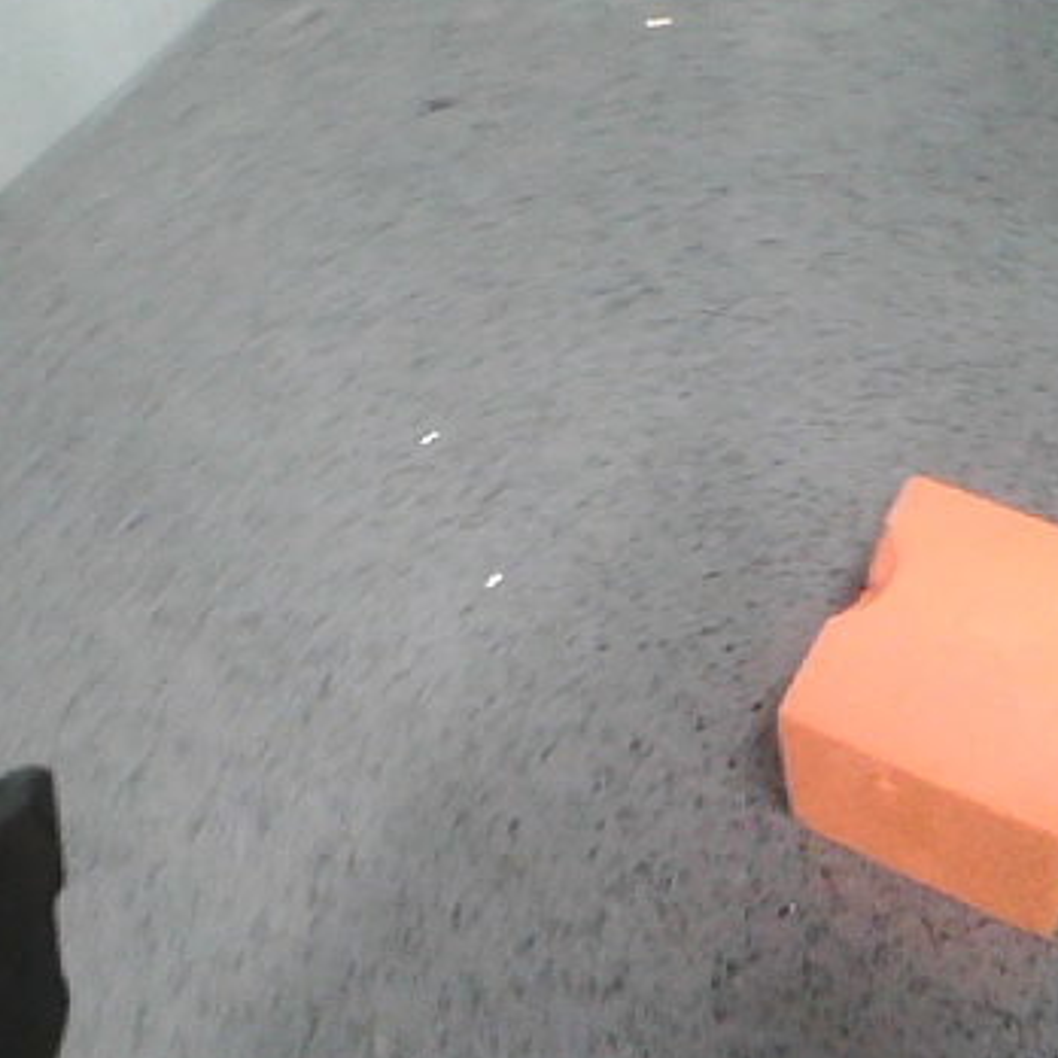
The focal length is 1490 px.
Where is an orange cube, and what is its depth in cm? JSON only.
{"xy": [953, 706], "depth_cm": 28.5}
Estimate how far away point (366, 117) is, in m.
0.486
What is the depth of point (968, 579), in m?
0.298
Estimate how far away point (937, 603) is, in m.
0.295
